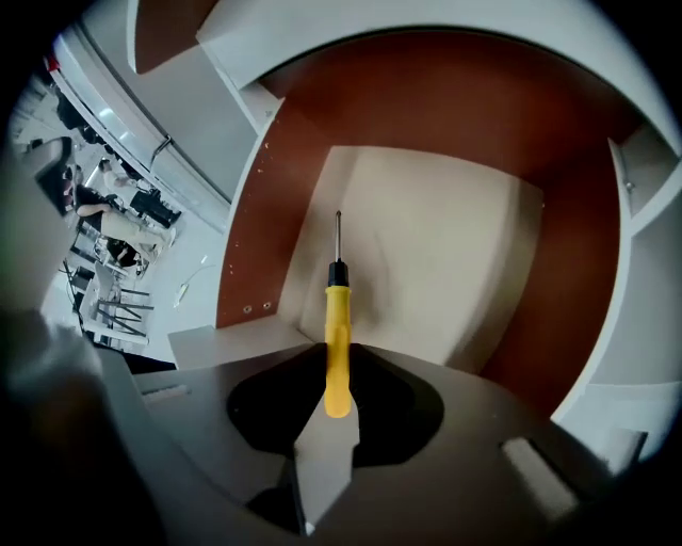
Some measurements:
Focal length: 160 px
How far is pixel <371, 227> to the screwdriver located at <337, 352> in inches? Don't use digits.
five inches
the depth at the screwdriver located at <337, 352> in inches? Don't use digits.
four inches
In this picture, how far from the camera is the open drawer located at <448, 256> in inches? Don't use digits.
five inches
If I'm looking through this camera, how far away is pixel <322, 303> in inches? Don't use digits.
seven inches
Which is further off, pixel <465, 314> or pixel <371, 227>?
pixel <371, 227>
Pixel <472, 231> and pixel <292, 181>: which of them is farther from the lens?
pixel <292, 181>
